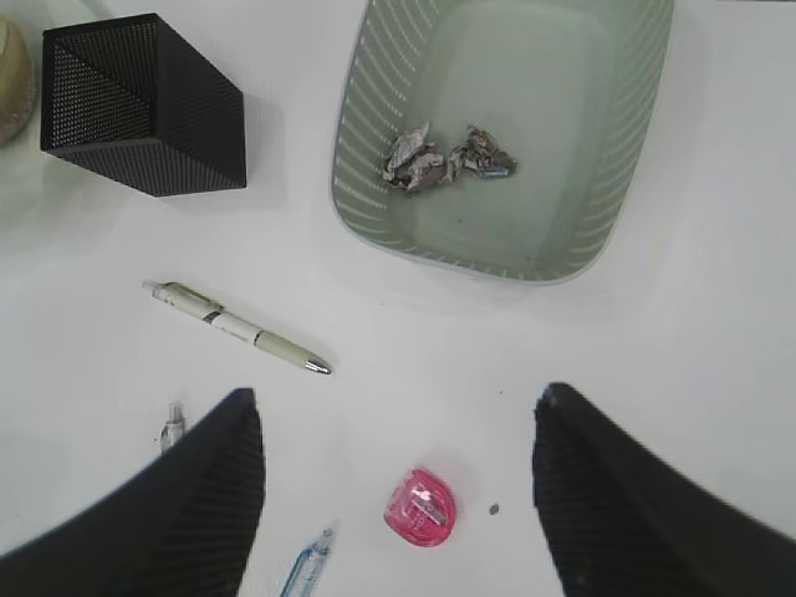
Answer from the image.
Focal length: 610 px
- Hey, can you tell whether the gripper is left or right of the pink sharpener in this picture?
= left
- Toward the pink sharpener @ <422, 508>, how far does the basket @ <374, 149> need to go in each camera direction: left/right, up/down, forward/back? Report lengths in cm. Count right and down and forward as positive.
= 2.9, 21.9, -1.5
